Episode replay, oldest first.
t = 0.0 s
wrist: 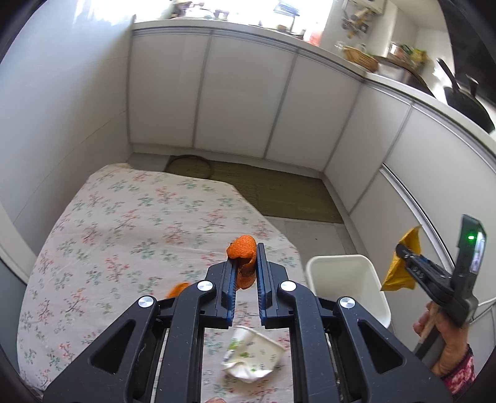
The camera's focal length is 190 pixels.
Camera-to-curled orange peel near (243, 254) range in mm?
96mm
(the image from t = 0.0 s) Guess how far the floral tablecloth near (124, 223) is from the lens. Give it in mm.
348mm
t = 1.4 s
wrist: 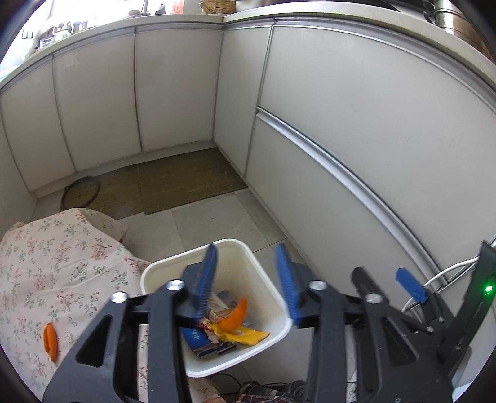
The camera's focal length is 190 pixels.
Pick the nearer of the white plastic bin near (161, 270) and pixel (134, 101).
The white plastic bin near (161, 270)
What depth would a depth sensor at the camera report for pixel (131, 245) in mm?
602mm
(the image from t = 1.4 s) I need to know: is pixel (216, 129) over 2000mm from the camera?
Nope
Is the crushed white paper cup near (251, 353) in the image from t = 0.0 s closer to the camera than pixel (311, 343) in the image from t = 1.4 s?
Yep
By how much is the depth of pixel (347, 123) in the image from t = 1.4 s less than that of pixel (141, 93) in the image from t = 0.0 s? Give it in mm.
399mm
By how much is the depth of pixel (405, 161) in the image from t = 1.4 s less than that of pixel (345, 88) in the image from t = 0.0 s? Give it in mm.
529mm
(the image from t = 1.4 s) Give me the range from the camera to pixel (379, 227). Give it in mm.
327mm
